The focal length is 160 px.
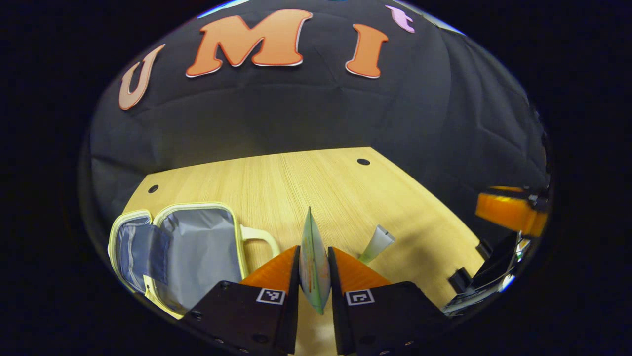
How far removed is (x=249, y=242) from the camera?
285 millimetres

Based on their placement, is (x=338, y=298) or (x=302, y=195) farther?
(x=302, y=195)

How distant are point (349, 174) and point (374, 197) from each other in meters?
0.14

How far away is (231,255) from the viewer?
250mm

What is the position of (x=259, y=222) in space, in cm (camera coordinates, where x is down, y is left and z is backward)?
(10.8, 12.9, -33.8)

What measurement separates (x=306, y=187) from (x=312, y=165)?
13.6 cm

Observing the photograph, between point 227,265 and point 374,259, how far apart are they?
11.65 inches

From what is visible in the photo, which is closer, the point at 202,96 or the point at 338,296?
the point at 338,296

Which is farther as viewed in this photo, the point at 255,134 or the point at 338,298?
the point at 255,134

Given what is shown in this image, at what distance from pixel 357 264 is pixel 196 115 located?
24.39 inches

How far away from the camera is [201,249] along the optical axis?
9.58 inches

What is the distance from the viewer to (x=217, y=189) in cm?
41.4

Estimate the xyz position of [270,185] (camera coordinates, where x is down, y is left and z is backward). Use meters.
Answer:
(0.016, 0.131, -0.452)

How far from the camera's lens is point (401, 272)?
0.24 metres

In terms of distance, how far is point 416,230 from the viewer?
0.34 metres

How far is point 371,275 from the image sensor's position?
8.4 cm

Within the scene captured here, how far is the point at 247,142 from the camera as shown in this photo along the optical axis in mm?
519

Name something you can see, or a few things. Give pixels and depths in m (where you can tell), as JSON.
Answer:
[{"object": "flat pale-green sachet", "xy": [314, 267], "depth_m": 0.096}, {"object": "small pale tube", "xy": [376, 244]}, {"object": "suitcase", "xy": [185, 254]}, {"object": "wooden table", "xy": [316, 183], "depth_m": 0.480}]
